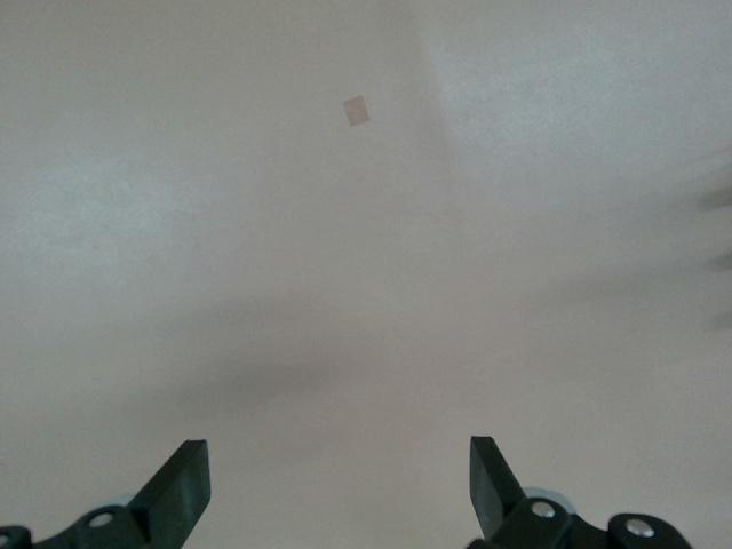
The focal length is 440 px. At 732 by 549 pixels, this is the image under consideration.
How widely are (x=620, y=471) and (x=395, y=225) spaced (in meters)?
0.448

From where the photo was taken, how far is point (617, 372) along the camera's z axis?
1.854ft

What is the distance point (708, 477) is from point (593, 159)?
0.453m

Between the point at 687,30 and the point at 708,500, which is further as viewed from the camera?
the point at 708,500

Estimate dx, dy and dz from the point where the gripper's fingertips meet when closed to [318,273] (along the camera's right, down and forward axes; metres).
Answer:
(-0.053, -0.069, 0.387)

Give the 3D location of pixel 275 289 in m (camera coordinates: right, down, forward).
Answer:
(-0.118, 0.013, 0.556)

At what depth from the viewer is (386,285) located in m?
0.552

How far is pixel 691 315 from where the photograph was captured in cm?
55.0

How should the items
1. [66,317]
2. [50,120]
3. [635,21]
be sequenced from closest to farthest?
[635,21], [50,120], [66,317]

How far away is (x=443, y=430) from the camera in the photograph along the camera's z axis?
23.00 inches

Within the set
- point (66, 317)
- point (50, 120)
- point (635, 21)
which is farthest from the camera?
point (66, 317)

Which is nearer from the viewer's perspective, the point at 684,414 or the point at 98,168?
the point at 98,168

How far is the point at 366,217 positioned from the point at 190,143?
0.749 feet

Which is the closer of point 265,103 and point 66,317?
point 265,103

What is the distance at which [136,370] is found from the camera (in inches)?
22.80

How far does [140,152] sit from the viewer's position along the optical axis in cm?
53.0

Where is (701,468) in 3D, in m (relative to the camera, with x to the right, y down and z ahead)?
(0.442, 0.252, 0.586)

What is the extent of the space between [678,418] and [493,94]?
1.568 ft

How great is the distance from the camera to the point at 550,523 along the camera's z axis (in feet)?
0.325

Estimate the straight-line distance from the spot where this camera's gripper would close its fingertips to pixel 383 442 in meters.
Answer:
0.453

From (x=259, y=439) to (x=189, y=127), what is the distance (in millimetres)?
407

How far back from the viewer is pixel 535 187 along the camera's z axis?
0.527 m

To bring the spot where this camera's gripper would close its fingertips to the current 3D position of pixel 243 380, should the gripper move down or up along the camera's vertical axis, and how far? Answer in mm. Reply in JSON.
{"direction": "down", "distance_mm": 69}

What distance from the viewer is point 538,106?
51.2 cm

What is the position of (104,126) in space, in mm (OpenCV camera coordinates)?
(-317, -183, 526)

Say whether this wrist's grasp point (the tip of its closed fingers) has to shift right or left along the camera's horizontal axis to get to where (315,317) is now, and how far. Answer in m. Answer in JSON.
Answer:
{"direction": "left", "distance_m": 0.059}

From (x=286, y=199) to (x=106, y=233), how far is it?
0.757 feet
